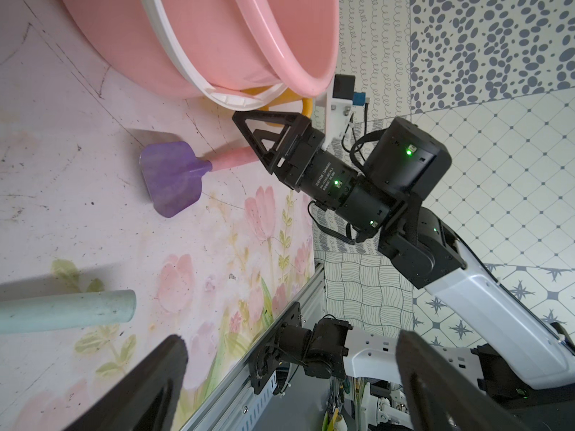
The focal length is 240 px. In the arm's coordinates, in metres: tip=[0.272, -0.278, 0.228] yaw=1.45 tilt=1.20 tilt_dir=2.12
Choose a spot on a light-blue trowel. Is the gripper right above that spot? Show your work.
Light-blue trowel: pixel (45, 313)
Where the gripper would land: (69, 301)
Offset right in the picture: about -0.011 m
Offset up in the picture: about -0.005 m
Picture right, in the arm's axes = (cos(yaw), sin(yaw)) = (cos(1.45), sin(1.45)) = (0.121, 0.993)
Picture up, in the arm's axes = (-sin(yaw), cos(yaw)) = (-0.993, 0.121)
Move = offset right * picture right + offset up * picture up = -0.011 * (0.121, 0.993) + (-0.005) * (-0.993, 0.121) = (0.004, -0.012) m
Target = tip + move = (0.272, -0.278) + (0.004, -0.012) = (0.276, -0.290) m
Distance to move = sqrt(0.004^2 + (-0.012)^2) = 0.013 m
Lined up (within 0.02 m)? 0.013 < 0.02, so yes
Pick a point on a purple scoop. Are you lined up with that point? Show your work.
Purple scoop: pixel (171, 179)
Where the gripper would land: (69, 301)
Offset right in the picture: about 0.088 m
Offset up in the picture: about 0.108 m
Picture right, in the arm's axes = (cos(yaw), sin(yaw)) = (cos(1.45), sin(1.45)) = (0.121, 0.993)
Picture up, in the arm's axes = (-sin(yaw), cos(yaw)) = (-0.993, 0.121)
Move = offset right * picture right + offset up * picture up = 0.088 * (0.121, 0.993) + 0.108 * (-0.993, 0.121) = (-0.097, 0.100) m
Target = tip + move = (0.272, -0.278) + (-0.097, 0.100) = (0.175, -0.178) m
Distance to move = sqrt((-0.097)^2 + 0.100^2) = 0.139 m
Lined up (within 0.02 m)? 0.139 >= 0.02, so no
